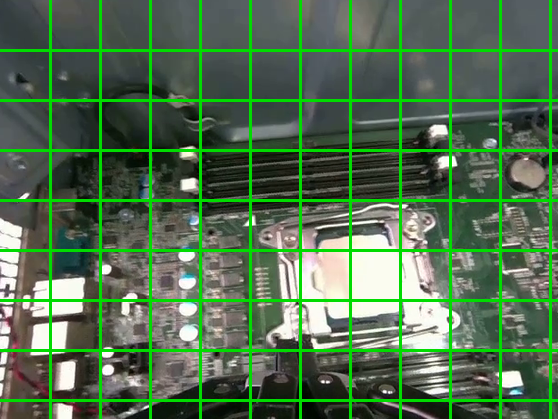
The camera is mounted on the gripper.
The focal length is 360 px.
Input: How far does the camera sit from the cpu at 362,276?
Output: 0.191 m, roughly.
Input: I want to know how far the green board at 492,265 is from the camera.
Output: 0.202 m, roughly.
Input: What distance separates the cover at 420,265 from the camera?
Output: Maybe 0.196 m.
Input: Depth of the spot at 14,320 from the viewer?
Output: About 0.156 m from the camera.
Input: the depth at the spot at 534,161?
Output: Estimated at 0.217 m.
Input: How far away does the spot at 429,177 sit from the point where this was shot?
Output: It's 0.211 m away.
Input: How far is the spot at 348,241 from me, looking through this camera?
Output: About 0.197 m from the camera.
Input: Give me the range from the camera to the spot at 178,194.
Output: Roughly 0.211 m from the viewpoint.
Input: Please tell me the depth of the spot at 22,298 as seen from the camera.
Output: Estimated at 0.161 m.
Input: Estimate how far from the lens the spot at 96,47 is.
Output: I'd estimate 0.145 m.
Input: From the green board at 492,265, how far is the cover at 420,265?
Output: About 0.045 m.
